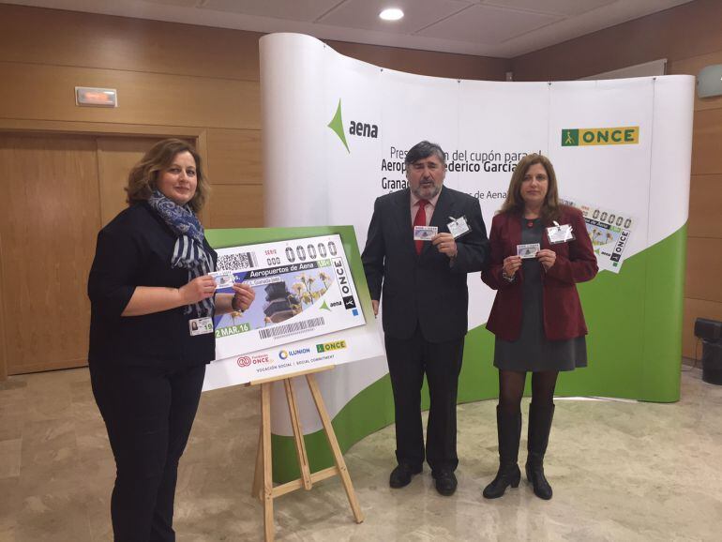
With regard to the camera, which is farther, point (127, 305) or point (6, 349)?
point (6, 349)

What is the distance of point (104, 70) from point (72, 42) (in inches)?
11.8

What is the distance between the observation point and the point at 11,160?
4.71 metres

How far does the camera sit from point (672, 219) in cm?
374

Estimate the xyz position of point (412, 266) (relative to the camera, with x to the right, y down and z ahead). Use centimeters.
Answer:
(24, -2, 266)

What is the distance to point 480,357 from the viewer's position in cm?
392

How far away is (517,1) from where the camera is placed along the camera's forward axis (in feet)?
15.4

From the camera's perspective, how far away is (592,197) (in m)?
3.81

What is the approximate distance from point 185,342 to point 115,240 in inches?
14.5

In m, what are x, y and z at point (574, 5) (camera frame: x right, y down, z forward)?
(1.80, -2.24, 4.81)

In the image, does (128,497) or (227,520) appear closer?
(128,497)

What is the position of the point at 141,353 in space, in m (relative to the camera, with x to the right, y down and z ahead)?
(-0.64, 0.24, 1.67)

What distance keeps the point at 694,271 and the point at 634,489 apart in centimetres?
287

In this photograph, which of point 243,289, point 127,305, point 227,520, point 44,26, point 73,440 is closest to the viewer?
point 127,305

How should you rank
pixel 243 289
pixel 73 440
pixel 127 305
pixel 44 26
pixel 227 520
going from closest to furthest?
pixel 127 305, pixel 243 289, pixel 227 520, pixel 73 440, pixel 44 26

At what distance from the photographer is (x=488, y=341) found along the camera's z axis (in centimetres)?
391

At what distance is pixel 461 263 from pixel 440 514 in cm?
112

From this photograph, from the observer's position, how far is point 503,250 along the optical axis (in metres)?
2.63

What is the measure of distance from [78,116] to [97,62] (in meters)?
0.48

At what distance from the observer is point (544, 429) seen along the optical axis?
2688 millimetres

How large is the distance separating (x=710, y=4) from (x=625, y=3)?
64cm

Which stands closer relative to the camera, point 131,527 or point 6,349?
point 131,527

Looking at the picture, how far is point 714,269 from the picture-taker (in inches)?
188
